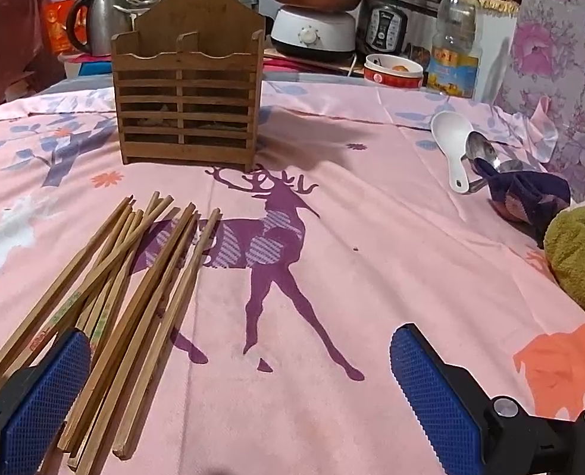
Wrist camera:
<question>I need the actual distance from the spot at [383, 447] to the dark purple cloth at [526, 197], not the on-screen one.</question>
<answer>25.9cm.</answer>
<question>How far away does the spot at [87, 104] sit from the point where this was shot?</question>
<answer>49.3cm.</answer>
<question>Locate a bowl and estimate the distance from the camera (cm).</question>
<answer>[392, 72], 61.5cm</answer>
